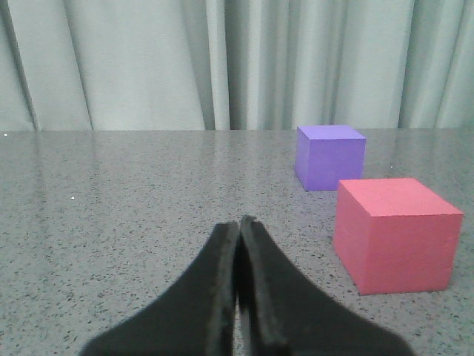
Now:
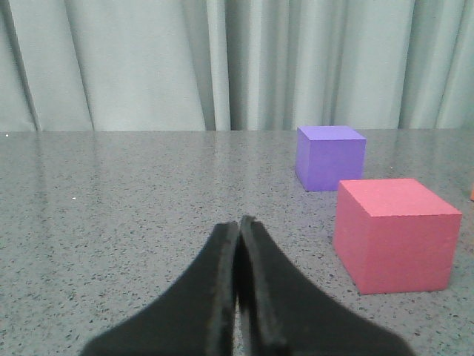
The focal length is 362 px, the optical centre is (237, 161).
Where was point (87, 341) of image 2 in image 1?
[85, 342]
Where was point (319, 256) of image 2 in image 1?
[319, 257]
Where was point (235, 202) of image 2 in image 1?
[235, 202]
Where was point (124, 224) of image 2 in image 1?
[122, 224]
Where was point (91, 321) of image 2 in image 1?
[89, 322]
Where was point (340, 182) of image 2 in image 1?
[340, 181]
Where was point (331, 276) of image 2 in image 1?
[331, 276]
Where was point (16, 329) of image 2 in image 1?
[14, 330]
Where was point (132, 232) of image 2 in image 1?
[131, 232]
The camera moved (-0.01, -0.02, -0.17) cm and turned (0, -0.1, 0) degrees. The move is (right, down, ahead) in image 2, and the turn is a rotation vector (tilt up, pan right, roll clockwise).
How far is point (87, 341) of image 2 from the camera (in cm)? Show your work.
Same point in image 1: (85, 342)
Lens distortion: small
Corrected for the turn = (85, 342) rotated by (0, 0.1, 0) degrees = (86, 342)
Parallax in x = 86 - 87 = -1 px, too small to triangulate
Depth by eye ≈ 20.7 cm
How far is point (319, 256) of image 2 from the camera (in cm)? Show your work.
Same point in image 1: (319, 257)
Lens distortion: small
Corrected for the turn = (319, 257) rotated by (0, 0.1, 0) degrees = (320, 257)
Parallax in x = 320 - 319 = 1 px, too small to triangulate
Depth by eye ≈ 28.6 cm
